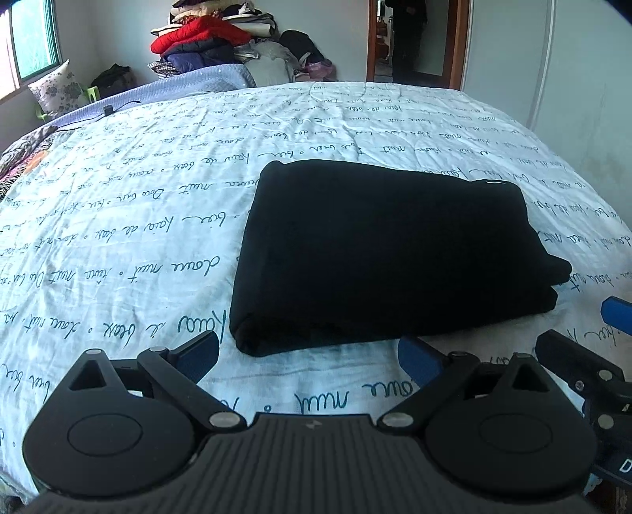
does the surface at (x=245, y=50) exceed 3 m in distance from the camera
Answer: No
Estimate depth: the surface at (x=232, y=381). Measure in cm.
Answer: 16.5 cm
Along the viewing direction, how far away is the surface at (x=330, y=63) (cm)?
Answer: 187.1 cm
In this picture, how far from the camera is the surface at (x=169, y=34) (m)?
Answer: 1.360 m
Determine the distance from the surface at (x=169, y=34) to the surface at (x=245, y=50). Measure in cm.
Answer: 58.0 cm
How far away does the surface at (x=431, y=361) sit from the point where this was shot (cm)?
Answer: 10.2 cm
